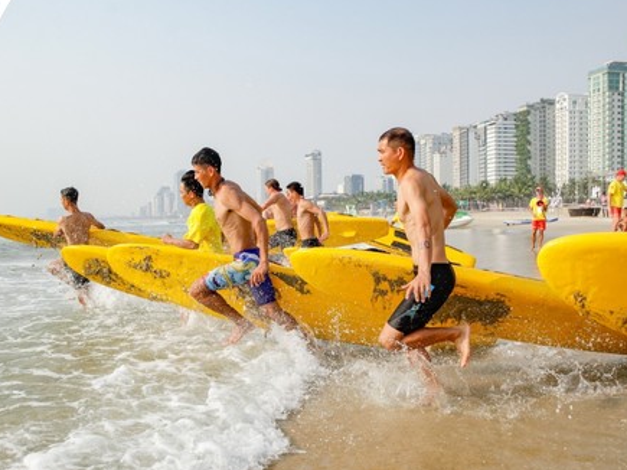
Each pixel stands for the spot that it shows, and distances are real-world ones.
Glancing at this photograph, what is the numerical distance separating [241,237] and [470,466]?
2.42 m

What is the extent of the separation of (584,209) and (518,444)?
129 feet

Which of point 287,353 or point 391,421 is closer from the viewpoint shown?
point 391,421

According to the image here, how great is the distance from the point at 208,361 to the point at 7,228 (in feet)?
18.7

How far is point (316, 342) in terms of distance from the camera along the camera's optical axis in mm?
4472

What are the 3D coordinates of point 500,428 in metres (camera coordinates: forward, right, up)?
(2.97, 0.92, -0.96)

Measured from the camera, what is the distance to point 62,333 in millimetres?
5769

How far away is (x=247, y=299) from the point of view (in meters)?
4.85

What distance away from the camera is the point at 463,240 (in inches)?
766

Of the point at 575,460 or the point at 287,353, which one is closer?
the point at 575,460

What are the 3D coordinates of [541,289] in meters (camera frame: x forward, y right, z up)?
(3.85, 1.45, -0.35)

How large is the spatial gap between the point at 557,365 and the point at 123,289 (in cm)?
384

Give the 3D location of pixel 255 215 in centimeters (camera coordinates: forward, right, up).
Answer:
(424, -42, 14)

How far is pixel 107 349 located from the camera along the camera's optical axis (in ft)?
16.5

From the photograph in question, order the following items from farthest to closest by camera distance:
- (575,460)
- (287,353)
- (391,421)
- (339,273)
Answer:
(287,353), (339,273), (391,421), (575,460)

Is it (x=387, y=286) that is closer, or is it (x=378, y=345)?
(x=387, y=286)

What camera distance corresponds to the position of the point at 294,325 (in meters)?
4.48

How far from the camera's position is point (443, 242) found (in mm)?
3256

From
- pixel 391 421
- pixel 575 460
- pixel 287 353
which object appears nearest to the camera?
pixel 575 460

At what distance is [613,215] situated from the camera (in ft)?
37.1

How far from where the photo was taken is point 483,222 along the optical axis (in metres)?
41.3

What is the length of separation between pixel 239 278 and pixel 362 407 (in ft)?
4.88

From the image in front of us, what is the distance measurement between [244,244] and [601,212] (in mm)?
39789
